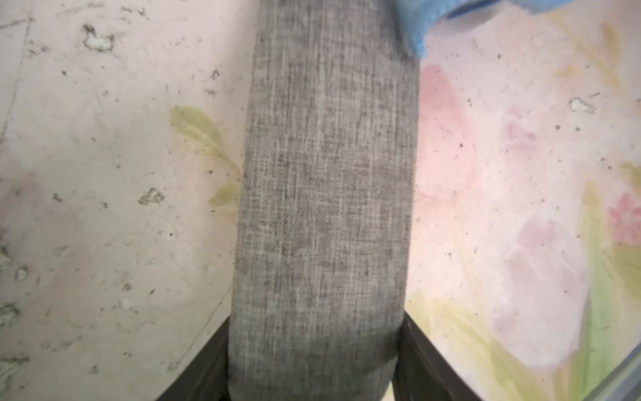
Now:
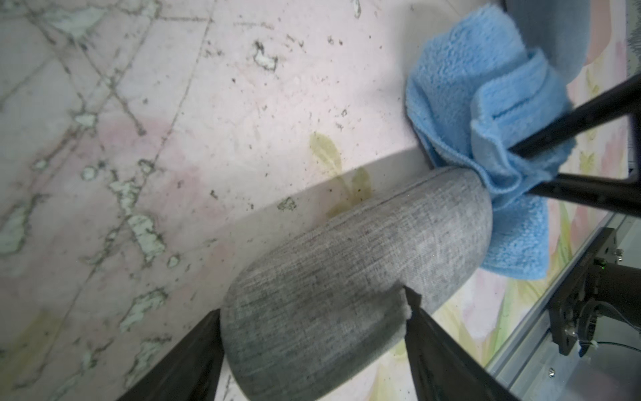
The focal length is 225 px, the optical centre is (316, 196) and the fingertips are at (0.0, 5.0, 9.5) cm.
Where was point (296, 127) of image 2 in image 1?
[149, 105]
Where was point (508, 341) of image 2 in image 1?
[615, 376]
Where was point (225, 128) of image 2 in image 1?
[61, 124]
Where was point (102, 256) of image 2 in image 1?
out of view
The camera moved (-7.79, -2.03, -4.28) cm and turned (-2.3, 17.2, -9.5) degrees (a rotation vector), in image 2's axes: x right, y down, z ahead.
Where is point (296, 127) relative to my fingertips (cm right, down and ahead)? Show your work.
Same point in image 1: (149, 105)
Lens distortion: small
Corrected for the turn = (149, 105) rotated by (2.3, -17.2, 9.5) degrees = (31, 17)
Shift in x = 31 - 296 = -265 px
Pixels from centre = 31 - 316 = -285 px
Depth = (focal length * move right - pixels from centre * move ahead) / shift = (225 * (-7.79) - (-285) * (-4.28)) / (-265) = (-1752.75 - 1219.8) / (-265) = -2972.55 / (-265) = 11.2 cm
Right of the camera ~ -1.0 cm
Down from the camera ~ -3.2 cm
From the fingertips = (right, down, depth) - fingertips = (-1.0, -3.2, 11.2) - (0.0, 5.0, 9.5) = (-1.0, -8.2, 1.7) cm
Is that point where the fingertips would close? no
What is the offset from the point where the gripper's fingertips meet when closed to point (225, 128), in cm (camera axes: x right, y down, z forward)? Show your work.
Same point in image 1: (61, 124)
Lens distortion: small
Corrected for the turn = (61, 124) rotated by (2.3, -17.2, 9.5) degrees = (-163, -8)
Shift in x = -163 - 225 = -388 px
Pixels from centre = -163 - 316 = -479 px
Depth = (focal length * move right - pixels from centre * move ahead) / shift = (225 * (-7.79) - (-479) * (-4.28)) / (-388) = (-1752.75 - 2050.12) / (-388) = -3802.87 / (-388) = 9.8 cm
Right of the camera ~ -3.9 cm
Down from the camera ~ -2.8 cm
From the fingertips = (right, down, depth) - fingertips = (-3.9, -2.8, 9.8) - (0.0, 5.0, 9.5) = (-3.9, -7.8, 0.3) cm
Is that point where the fingertips would close? no
